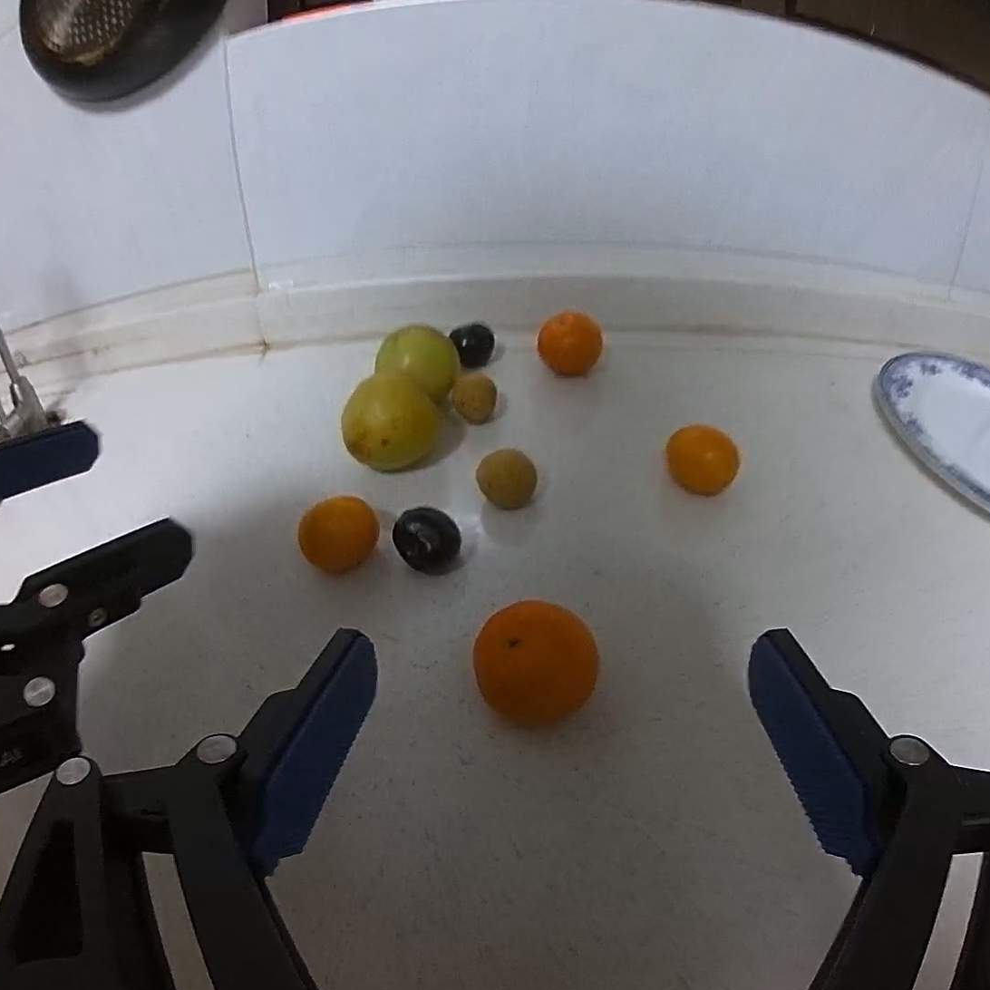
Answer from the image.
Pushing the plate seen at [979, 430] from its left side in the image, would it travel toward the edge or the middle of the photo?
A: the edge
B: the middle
A
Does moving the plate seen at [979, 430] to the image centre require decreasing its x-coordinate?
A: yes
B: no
A
